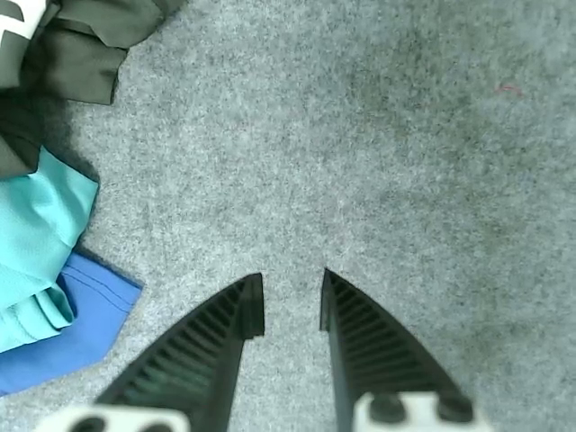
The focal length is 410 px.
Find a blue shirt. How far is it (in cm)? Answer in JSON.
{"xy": [77, 328], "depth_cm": 24.6}
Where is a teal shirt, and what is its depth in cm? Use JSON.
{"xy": [36, 242], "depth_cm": 21.1}
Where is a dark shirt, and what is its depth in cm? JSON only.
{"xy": [77, 44], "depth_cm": 19.8}
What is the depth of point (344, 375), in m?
0.09
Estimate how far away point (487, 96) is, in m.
0.21
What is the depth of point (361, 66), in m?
0.21
